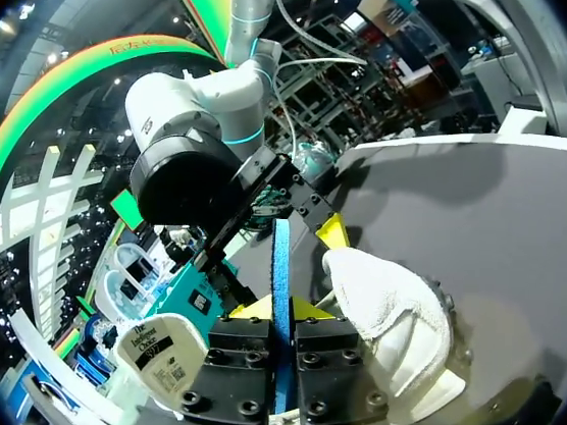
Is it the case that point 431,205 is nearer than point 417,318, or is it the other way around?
point 417,318

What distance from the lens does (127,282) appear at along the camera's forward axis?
4397 mm

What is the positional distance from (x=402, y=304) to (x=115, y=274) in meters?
6.286

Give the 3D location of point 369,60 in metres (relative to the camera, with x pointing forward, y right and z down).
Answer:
(1.969, 1.007, -1.839)

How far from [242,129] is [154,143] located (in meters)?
0.221

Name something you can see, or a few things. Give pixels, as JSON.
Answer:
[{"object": "insole", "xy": [280, 255]}]

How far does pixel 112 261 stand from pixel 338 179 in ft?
20.832

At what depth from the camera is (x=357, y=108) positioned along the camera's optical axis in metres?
2.117

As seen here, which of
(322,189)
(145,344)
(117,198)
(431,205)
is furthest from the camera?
(117,198)

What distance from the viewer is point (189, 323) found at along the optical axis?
4.90 inches

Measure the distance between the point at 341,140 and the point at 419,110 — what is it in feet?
4.312

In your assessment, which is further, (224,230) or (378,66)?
(378,66)

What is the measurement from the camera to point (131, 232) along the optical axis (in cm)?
620.3

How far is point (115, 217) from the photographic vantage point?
597.1cm

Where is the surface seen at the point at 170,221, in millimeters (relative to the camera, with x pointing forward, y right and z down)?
(158, -91, 7)

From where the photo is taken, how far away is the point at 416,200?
270 mm

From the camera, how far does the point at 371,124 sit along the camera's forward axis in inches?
93.54

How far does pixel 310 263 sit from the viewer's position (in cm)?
37.6
